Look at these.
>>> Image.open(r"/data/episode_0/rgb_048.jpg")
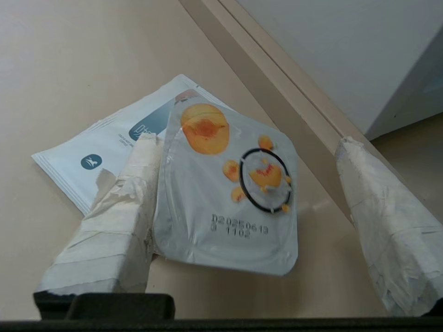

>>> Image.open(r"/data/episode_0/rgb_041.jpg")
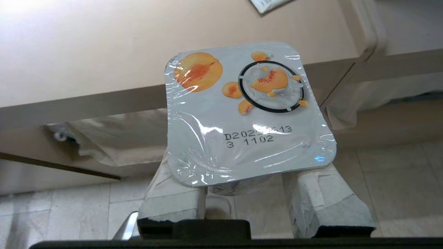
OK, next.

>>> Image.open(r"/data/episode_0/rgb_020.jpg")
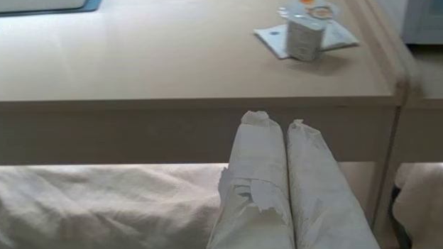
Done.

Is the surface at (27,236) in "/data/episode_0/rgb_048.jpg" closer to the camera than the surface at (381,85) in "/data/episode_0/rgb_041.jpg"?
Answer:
Yes.
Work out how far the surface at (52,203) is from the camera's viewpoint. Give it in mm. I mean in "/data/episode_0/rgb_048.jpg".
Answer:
177
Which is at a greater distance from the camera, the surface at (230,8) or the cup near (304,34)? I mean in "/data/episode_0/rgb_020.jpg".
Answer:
surface at (230,8)
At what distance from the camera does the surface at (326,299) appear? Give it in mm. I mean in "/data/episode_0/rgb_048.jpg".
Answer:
158
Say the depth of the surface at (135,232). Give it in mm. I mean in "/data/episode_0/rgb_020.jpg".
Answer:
845
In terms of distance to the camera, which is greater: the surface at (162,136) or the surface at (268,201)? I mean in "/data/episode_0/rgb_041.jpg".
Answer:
surface at (268,201)
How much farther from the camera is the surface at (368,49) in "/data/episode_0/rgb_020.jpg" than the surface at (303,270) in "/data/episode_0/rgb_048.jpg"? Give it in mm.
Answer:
477
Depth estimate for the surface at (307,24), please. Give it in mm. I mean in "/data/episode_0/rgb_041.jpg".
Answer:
341
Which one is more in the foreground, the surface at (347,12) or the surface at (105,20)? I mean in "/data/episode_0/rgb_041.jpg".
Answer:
surface at (347,12)
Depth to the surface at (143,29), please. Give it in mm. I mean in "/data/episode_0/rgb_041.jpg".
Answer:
370
